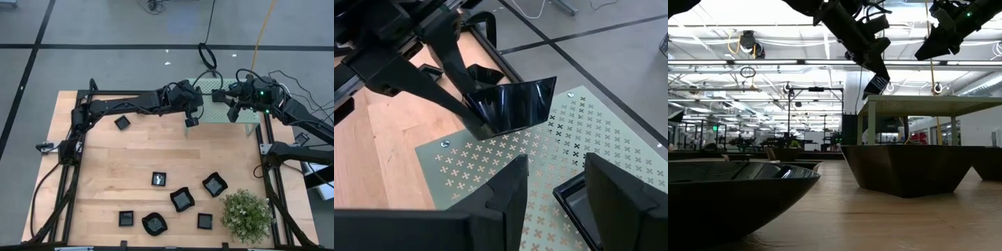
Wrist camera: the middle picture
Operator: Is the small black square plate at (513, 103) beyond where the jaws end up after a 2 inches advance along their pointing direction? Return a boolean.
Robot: true
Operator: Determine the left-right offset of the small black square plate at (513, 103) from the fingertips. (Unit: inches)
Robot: left: 1.0 inches
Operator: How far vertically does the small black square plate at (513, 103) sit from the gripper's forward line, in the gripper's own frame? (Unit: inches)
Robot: up: 0.2 inches
